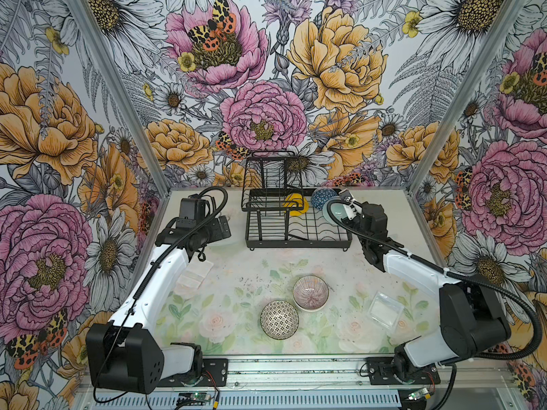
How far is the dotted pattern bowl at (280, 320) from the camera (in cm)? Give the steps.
Real size ~ 12.2 cm
Endpoints: (266, 334), (294, 306)
Apparent size = sqrt((294 - 266)**2 + (334 - 306)**2) = 40 px
Focal length ~ 260 px
Distance from the camera = focal length * real size / apparent size = 260 * 12.2 / 40 = 79.3 cm
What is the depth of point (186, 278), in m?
0.947
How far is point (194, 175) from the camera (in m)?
1.222
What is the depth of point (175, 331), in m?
0.834
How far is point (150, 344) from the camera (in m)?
0.419
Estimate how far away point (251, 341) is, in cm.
81.2
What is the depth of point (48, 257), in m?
0.638
